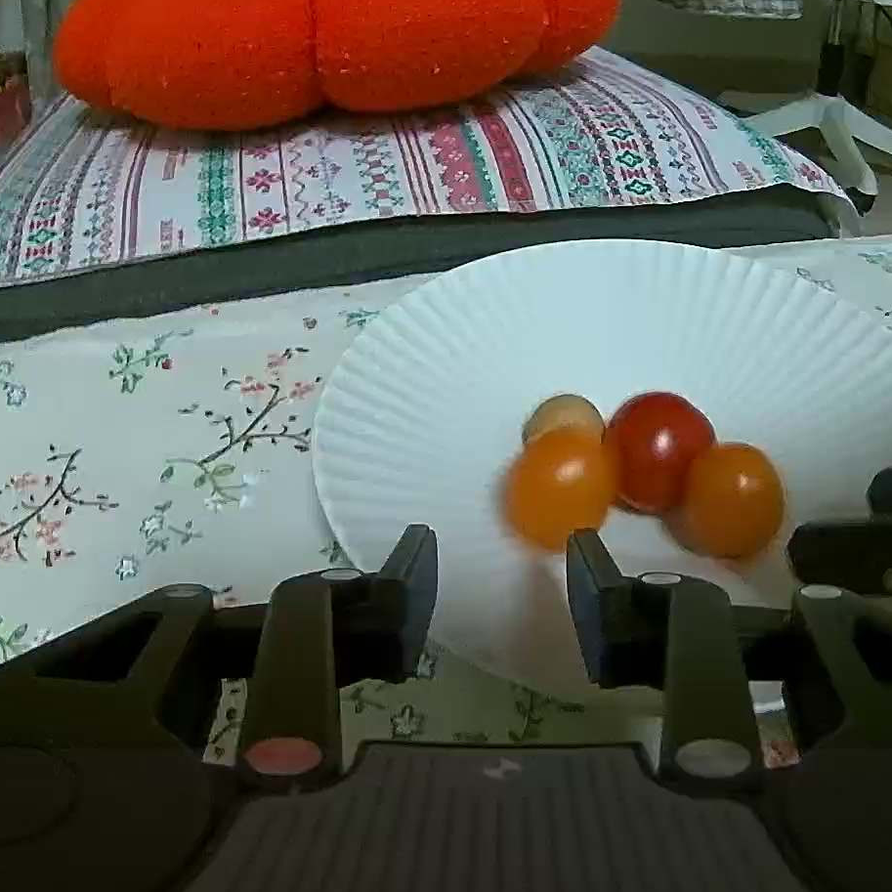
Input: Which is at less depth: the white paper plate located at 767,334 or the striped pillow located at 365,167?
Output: white paper plate
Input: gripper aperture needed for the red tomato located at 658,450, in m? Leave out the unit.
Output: 0.030
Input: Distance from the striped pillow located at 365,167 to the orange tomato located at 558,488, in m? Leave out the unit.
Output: 0.214
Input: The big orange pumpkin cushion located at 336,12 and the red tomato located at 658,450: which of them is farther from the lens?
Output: big orange pumpkin cushion
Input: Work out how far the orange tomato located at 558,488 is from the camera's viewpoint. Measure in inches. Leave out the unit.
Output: 8.2
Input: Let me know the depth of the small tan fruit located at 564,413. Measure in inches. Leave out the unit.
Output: 9.5
